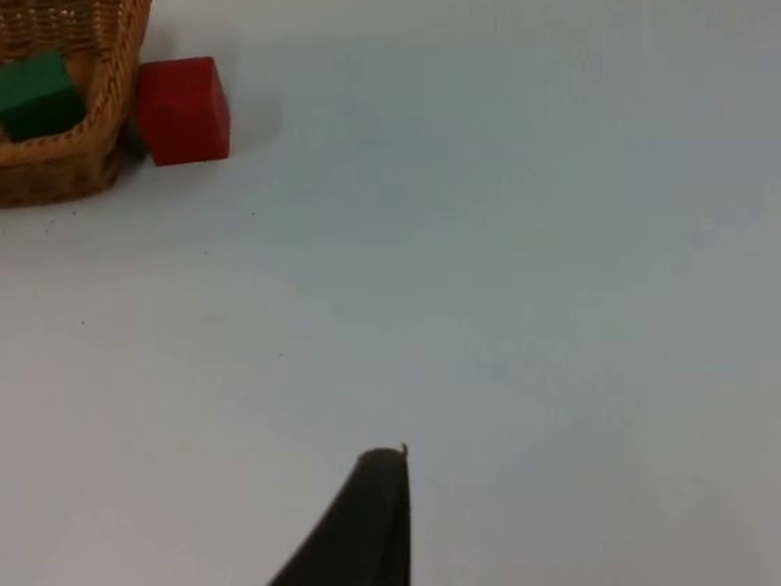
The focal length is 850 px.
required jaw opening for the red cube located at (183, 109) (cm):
6.3
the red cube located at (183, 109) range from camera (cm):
54.1
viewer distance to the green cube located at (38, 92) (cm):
52.5
